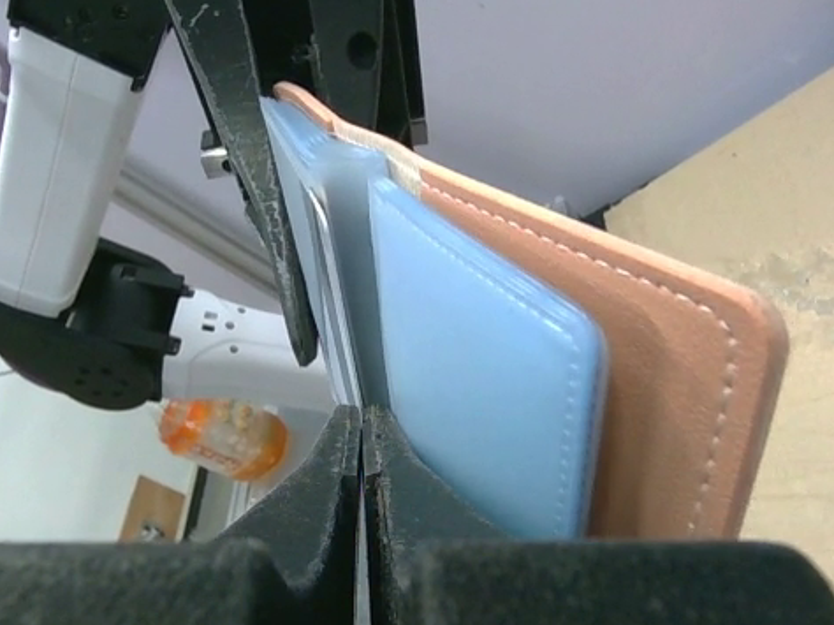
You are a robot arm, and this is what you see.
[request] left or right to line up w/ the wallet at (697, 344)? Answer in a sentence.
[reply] Pretty sure it's right.
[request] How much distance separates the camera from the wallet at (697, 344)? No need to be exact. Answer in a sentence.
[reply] The wallet at (697, 344) sits about 8 centimetres away.
